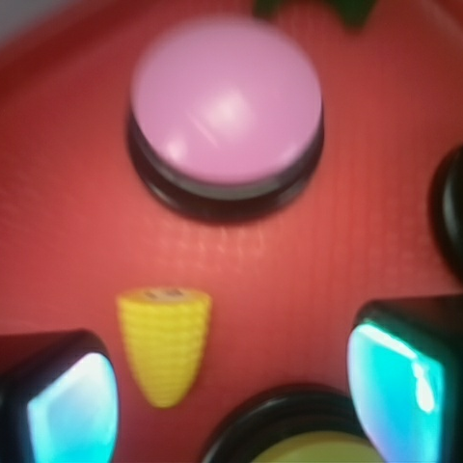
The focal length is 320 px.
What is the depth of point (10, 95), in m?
0.144
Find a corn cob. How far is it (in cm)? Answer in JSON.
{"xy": [165, 341], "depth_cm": 11.1}
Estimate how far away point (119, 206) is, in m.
0.140
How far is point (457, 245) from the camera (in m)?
0.138
